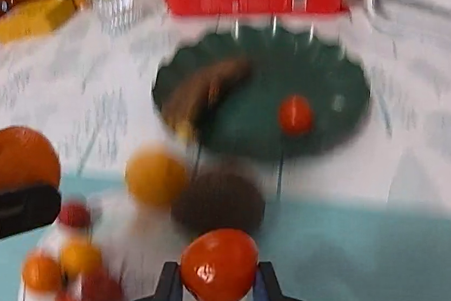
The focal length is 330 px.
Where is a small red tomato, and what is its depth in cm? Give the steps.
Pixel: (220, 266)
Opposite edges: (180, 268), (257, 268)
Size in the image = 257 - 180 = 77 px
True size ≈ 2.8 cm
Distance from the camera = focal length · true size / size in the image = 330 · 2.8 / 77 = 12.0 cm
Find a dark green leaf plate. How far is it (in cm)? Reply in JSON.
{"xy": [330, 78], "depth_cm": 35.5}
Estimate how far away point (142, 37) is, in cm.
48.2
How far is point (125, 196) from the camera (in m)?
0.306
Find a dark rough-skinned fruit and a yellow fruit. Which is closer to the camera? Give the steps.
Dark rough-skinned fruit: pixel (219, 203), depth ≈ 23.0 cm
Yellow fruit: pixel (157, 176), depth ≈ 26.3 cm
Depths: 23.0 < 26.3
Closer: dark rough-skinned fruit
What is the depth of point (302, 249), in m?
0.256
